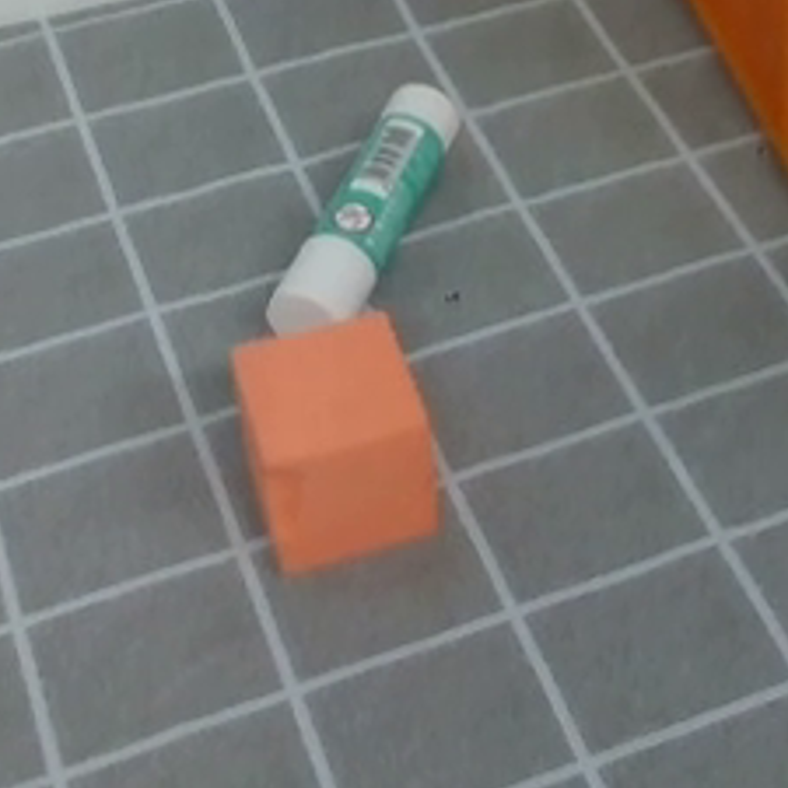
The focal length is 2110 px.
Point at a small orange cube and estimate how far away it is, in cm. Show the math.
Pixel: (327, 401)
Edges: (312, 334), (366, 551)
Span in pixels = √((366 - 312)² + (551 - 334)²) = 224 px
Real span ≈ 4.9 cm
Distance from the camera = focal length × real span / span in pixels = 2110 × 4.9 / 224 = 46.2 cm
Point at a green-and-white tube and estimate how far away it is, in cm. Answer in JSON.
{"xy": [341, 260], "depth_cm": 52.3}
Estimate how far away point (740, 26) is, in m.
0.583
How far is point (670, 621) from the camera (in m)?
0.456
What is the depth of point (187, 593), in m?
0.465
